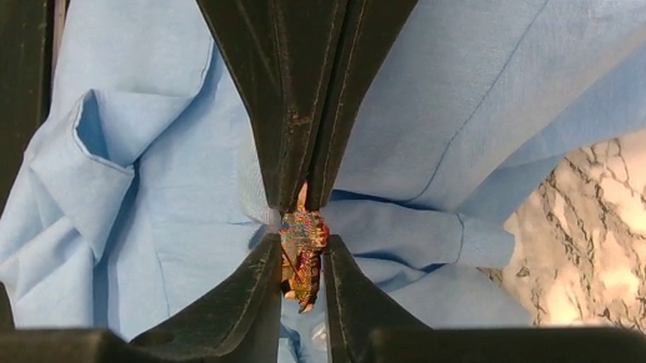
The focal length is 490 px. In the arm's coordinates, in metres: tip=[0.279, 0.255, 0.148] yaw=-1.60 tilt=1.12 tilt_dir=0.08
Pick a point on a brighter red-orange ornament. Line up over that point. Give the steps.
Brighter red-orange ornament: at (304, 256)
Where the gripper would land: (303, 247)
Gap right in the image ≈ 0.004 m
Gap up in the image ≈ -0.004 m
Image right, in the arm's axes = (cos(yaw), sin(yaw)) = (cos(-1.60), sin(-1.60)) = (-0.029, -1.000)
Image up, in the arm's axes = (-sin(yaw), cos(yaw)) = (1.000, -0.029)
Move = gap right × image right + gap up × image up = 0.004 × (-0.029, -1.000) + (-0.004) × (1.000, -0.029) = (-0.004, -0.004) m
Goal = tip + move = (0.279, 0.255) + (-0.004, -0.004) = (0.275, 0.251) m
Length of the move = √((-0.004)² + (-0.004)²) = 0.006 m
Lined up already (within 0.02 m)? 0.006 < 0.02, so yes
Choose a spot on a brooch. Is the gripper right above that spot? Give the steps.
Brooch: at (304, 193)
Where the gripper would land: (303, 247)
Gap right in the image ≈ 0.005 m
Gap up in the image ≈ 0.013 m
Image right, in the arm's axes = (cos(yaw), sin(yaw)) = (cos(-1.60), sin(-1.60)) = (-0.029, -1.000)
Image up, in the arm's axes = (-sin(yaw), cos(yaw)) = (1.000, -0.029)
Move = gap right × image right + gap up × image up = 0.005 × (-0.029, -1.000) + 0.013 × (1.000, -0.029) = (0.013, -0.005) m
Goal = tip + move = (0.279, 0.255) + (0.013, -0.005) = (0.292, 0.250) m
Length of the move = √(0.013² + (-0.005)²) = 0.014 m
Lined up (within 0.02 m)? 0.014 < 0.02, so yes
